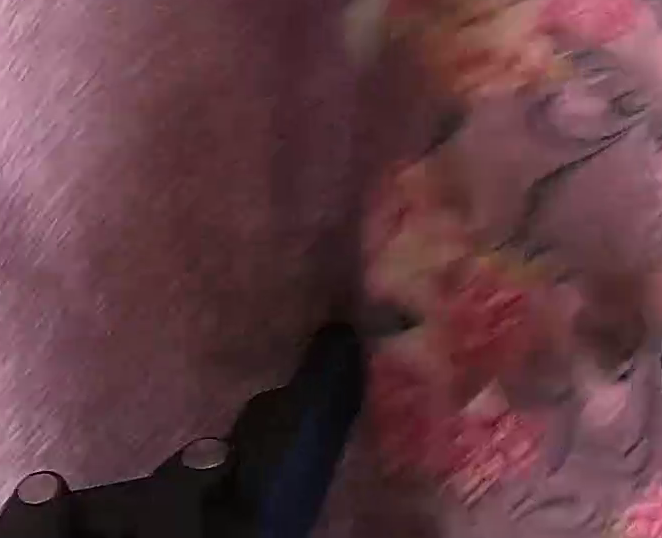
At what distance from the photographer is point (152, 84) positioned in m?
0.127

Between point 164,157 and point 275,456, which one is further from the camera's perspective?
point 164,157

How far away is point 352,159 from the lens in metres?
0.142

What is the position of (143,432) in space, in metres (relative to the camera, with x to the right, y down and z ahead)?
(-0.044, 0.037, 0.132)

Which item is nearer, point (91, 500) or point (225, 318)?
point (91, 500)

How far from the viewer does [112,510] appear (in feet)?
0.264

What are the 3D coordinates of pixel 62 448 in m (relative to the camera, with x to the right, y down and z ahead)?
(-0.062, 0.041, 0.126)

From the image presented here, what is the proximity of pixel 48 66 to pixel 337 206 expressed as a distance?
0.073 metres

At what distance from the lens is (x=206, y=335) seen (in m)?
0.135

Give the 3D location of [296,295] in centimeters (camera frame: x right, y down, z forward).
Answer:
(-0.8, 0.6, 14.1)

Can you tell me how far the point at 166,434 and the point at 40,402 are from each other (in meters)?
0.029

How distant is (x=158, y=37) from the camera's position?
12.6 centimetres

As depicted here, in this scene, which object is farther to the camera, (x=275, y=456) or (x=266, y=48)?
(x=266, y=48)

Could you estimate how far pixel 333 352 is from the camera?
0.117 metres

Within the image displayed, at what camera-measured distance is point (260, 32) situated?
133 millimetres

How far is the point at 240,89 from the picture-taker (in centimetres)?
13.3

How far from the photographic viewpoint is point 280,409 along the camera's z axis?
3.82 inches

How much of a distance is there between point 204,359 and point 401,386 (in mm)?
44

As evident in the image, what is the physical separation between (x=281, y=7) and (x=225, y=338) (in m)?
0.075

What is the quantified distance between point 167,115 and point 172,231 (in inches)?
0.97

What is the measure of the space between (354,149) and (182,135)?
4.0cm
